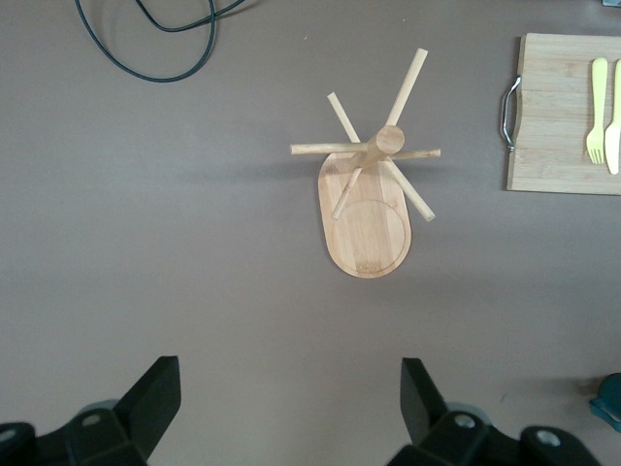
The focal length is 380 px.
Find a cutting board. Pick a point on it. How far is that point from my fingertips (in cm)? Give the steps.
Where the fingertips would meet: at (289, 379), depth ≈ 16.4 cm
Cutting board: at (548, 160), depth ≈ 59.1 cm
Forward = object depth - fingertip depth = 59.1 - 16.4 = 42.7 cm
Right of the fingertips ≈ 38.3 cm
Down from the fingertips ≈ -18.3 cm
Straight-line distance = √(forward² + right² + down²) = √(42.7² + 38.3² + (-18.3)²) = 60.2 cm
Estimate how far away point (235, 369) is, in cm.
64.5
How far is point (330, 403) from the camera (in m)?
0.652
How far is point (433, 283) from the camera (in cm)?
62.9
